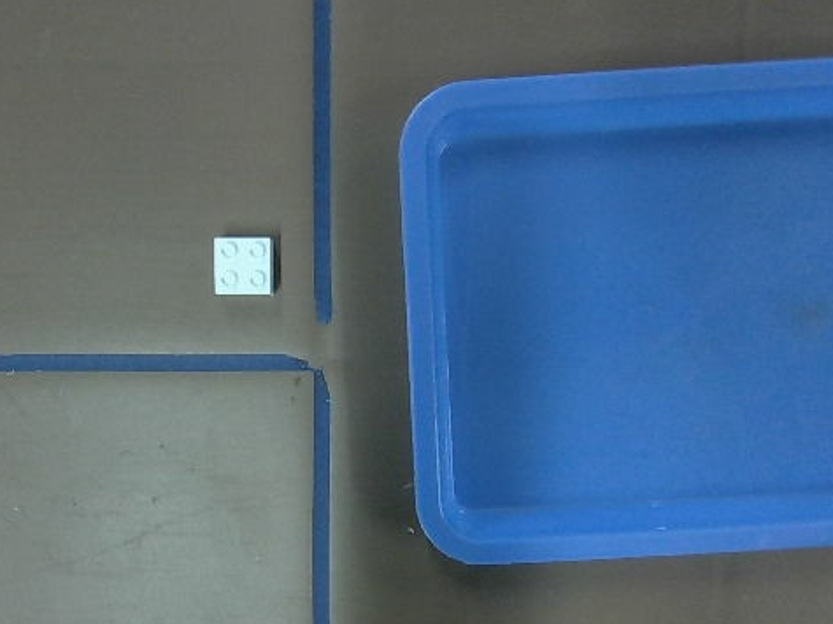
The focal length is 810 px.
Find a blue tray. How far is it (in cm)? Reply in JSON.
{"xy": [640, 246], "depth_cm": 46.7}
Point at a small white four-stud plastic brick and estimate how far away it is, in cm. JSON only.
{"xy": [244, 260], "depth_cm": 47.0}
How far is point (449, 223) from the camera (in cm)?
46.9
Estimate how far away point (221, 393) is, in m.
0.486
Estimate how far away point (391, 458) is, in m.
0.488
